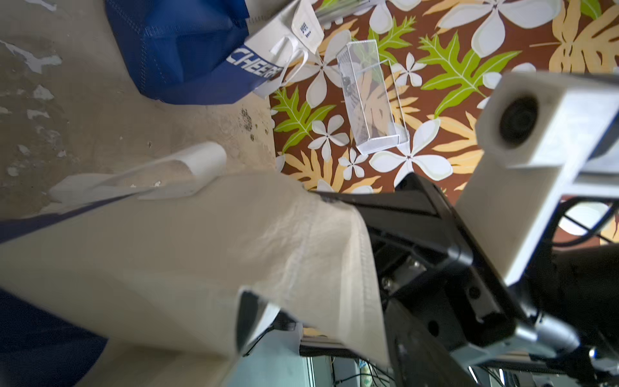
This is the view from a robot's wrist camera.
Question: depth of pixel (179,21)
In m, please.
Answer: 0.277 m.

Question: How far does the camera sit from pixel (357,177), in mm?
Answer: 708 mm.

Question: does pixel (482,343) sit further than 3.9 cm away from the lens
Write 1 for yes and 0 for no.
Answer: 1

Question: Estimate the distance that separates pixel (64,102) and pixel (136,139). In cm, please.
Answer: 7.7 cm.

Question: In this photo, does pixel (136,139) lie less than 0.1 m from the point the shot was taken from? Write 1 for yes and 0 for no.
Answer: 0

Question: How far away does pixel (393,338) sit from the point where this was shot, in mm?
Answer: 87 mm.

